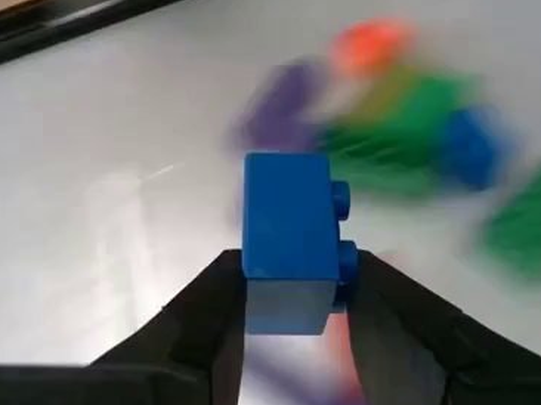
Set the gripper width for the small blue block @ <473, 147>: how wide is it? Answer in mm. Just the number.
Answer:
31
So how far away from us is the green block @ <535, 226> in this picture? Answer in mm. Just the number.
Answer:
226
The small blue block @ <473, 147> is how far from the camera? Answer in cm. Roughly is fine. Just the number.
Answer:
23
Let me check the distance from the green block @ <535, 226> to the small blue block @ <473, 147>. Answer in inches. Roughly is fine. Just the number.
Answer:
2
